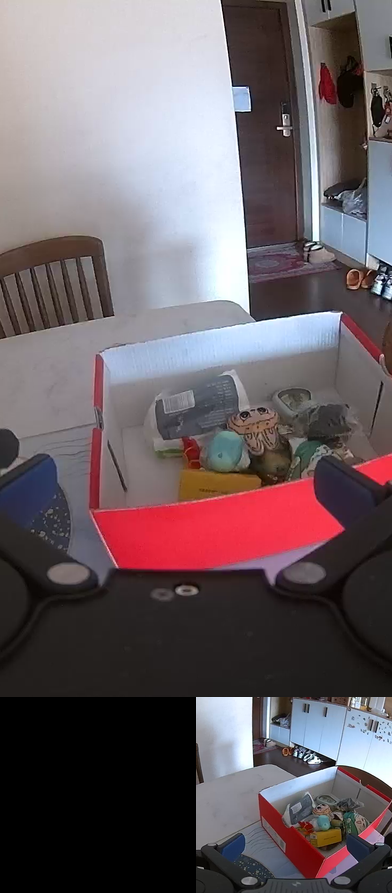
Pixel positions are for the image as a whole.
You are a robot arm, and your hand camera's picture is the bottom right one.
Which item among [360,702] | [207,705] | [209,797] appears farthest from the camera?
[360,702]

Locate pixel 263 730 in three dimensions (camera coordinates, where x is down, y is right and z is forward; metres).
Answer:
(-1.325, -0.637, 3.023)

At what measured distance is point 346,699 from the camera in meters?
1.76

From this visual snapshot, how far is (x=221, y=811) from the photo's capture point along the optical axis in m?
0.43

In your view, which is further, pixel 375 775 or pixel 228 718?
pixel 375 775

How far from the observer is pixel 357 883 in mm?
58

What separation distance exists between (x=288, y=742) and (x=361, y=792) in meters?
2.51

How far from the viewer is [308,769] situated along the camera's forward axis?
2.33 metres

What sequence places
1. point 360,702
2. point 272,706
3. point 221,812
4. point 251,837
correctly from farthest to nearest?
1. point 272,706
2. point 360,702
3. point 221,812
4. point 251,837

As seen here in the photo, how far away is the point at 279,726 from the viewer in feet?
9.02

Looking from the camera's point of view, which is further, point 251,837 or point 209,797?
point 209,797

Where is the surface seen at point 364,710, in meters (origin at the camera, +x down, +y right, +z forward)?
(-1.113, 0.913, 1.700)

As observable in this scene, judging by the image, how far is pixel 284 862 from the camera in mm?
326

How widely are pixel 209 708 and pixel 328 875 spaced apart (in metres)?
1.23

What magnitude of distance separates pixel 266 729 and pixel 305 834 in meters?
3.00

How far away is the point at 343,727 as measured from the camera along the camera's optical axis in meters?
1.85

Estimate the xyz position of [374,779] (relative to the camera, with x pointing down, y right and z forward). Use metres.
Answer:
(-0.068, 0.343, 0.612)

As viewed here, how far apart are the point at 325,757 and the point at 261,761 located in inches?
40.00

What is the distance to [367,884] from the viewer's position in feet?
0.17

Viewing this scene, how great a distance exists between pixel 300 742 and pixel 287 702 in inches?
39.50

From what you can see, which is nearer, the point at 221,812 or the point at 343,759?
the point at 221,812

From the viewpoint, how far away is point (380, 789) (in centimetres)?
59.0

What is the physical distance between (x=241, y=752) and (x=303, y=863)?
1.26 metres
